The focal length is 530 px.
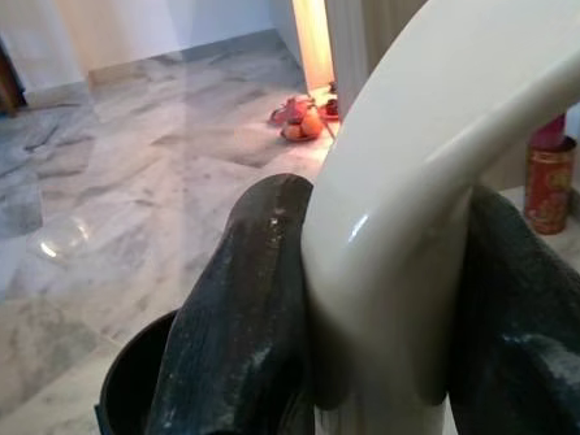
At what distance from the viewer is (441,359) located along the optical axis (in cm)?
7.0

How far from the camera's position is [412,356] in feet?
0.220

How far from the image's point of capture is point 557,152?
3.722 ft

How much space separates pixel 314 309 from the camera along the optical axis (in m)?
0.066

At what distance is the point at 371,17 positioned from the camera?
1.115 meters

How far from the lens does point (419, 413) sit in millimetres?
76

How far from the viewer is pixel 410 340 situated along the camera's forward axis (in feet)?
0.213

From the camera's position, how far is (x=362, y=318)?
6.3 centimetres
